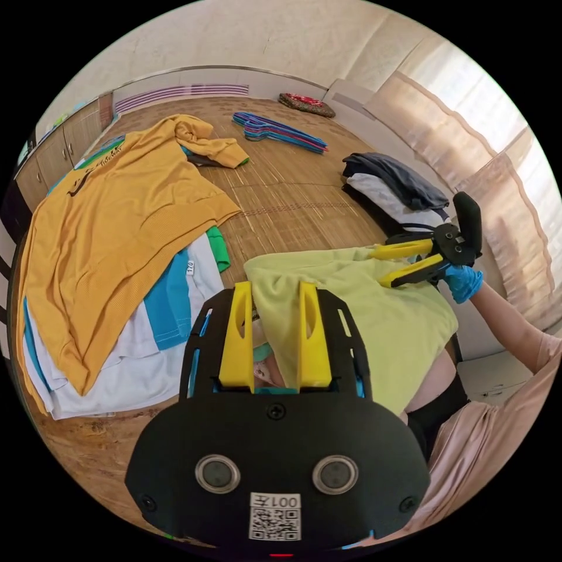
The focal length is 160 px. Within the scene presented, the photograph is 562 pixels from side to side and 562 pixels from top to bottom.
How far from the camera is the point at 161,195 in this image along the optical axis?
0.202m

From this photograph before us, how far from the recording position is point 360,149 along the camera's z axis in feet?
2.895

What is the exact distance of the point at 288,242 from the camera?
11.77 inches

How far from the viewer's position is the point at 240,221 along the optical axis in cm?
28.9

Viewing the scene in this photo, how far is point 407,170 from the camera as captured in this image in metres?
0.355

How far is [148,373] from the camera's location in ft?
0.486

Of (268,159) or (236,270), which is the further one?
(268,159)

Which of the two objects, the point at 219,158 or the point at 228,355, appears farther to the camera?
the point at 219,158

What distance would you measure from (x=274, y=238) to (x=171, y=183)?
0.227 meters

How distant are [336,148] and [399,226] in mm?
659

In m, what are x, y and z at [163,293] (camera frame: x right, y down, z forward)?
(-0.164, 0.011, 0.187)

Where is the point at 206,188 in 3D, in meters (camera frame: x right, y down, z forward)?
(-0.157, -0.195, 0.281)

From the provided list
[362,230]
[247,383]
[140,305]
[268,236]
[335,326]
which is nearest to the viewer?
[247,383]

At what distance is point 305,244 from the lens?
309mm

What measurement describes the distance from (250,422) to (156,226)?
0.265 m

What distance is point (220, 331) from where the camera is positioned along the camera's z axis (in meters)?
0.081

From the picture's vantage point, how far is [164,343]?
16.8 centimetres

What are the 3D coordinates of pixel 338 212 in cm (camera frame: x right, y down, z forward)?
(14.1, -18.7, 39.3)

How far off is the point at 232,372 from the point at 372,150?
1705 mm

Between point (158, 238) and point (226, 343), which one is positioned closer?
point (226, 343)

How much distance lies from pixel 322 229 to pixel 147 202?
336mm

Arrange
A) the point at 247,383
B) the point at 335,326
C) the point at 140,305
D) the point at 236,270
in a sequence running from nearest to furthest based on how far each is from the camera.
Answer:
the point at 247,383, the point at 335,326, the point at 140,305, the point at 236,270

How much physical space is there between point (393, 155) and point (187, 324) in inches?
73.67
